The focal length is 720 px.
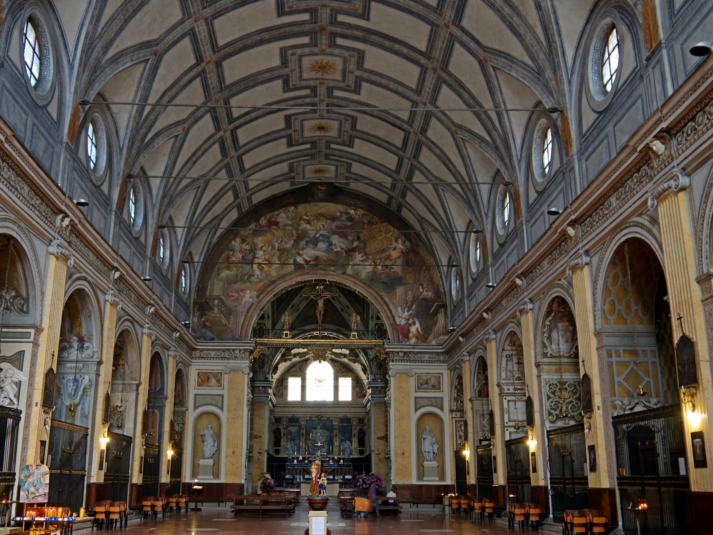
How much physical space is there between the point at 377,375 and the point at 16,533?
126 ft

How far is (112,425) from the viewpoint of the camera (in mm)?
22332

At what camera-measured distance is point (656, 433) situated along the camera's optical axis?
1447 centimetres

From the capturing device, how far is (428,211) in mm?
31079

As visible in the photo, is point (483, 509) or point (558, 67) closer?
point (558, 67)

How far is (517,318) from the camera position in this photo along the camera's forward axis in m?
22.2

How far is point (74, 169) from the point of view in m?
17.9

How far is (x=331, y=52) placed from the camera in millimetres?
24021

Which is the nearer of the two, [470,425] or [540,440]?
[540,440]

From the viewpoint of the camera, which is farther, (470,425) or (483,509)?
(470,425)

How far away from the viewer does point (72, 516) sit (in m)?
12.4

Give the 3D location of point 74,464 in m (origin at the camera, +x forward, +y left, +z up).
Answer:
(18.06, 7.23, -5.04)

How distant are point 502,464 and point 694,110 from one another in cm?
1441

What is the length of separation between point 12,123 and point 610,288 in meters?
13.2

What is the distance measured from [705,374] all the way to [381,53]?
15243 mm

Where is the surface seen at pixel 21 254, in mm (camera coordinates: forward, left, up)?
(15138, 7155, 279)

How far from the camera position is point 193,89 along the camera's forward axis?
22.8 metres

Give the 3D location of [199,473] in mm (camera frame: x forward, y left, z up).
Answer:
(30665, 6769, -8899)

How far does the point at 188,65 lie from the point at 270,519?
14834 millimetres

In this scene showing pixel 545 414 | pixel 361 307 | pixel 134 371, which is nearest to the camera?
pixel 545 414

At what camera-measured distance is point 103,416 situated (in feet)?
64.0

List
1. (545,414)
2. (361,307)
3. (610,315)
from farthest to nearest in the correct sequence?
(361,307) → (545,414) → (610,315)

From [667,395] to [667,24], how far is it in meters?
7.89
